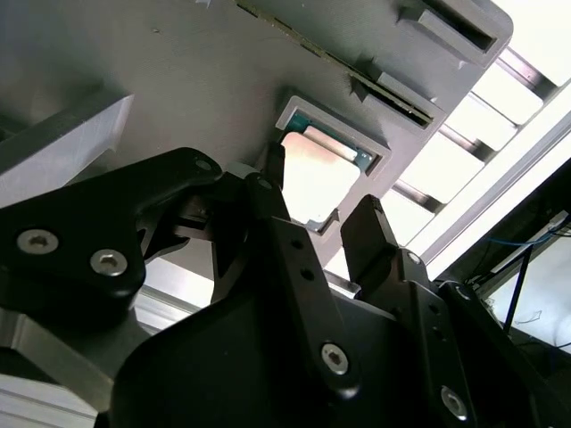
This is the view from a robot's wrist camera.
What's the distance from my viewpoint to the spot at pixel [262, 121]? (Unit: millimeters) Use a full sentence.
The range from the camera to the spot at pixel [262, 121] is 178 mm.
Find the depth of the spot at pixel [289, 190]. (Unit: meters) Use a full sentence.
Seen from the camera, the spot at pixel [289, 190] lies at a depth of 0.182 m.
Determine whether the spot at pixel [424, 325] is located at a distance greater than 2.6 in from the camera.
Yes
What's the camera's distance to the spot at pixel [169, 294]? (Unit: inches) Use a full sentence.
From the viewpoint of this photo, the spot at pixel [169, 294] is 10.1 in away.
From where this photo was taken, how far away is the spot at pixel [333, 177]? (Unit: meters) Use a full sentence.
Looking through the camera, the spot at pixel [333, 177] is about 0.177 m away.
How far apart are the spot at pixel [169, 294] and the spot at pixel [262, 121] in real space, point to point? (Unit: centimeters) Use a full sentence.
The 3D distance between the spot at pixel [169, 294] and the spot at pixel [262, 121] comes to 15.1 cm.
